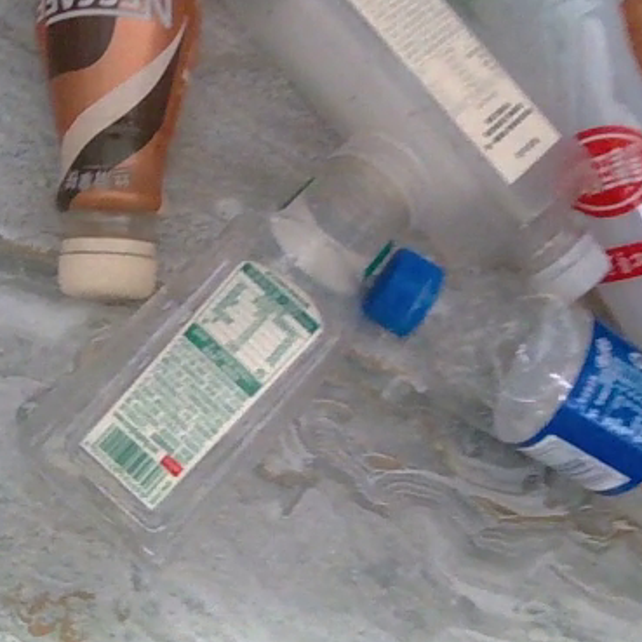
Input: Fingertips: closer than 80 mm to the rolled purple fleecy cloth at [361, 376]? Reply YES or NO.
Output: no rolled purple fleecy cloth visible
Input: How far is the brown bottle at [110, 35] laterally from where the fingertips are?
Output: left 65 mm
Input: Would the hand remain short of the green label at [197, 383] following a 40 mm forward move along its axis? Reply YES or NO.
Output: YES
